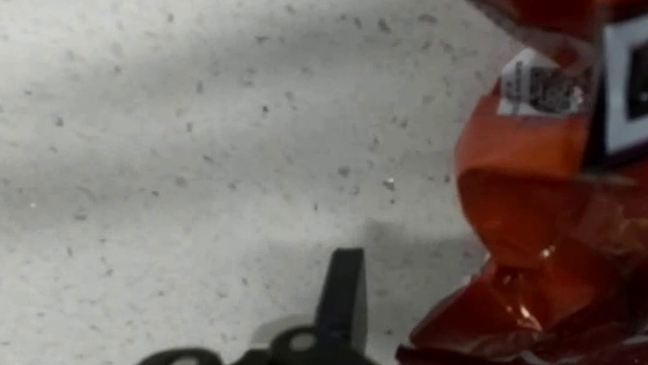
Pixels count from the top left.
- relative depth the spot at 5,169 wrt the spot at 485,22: 0.04 m.
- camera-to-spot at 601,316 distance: 0.13 m.
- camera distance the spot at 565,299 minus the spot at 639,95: 0.03 m.
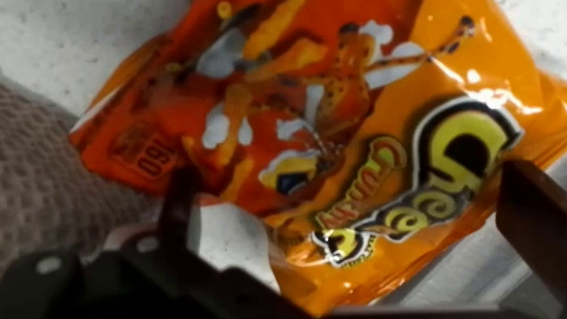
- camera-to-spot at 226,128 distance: 0.14 m.
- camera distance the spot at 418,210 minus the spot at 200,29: 0.02 m.
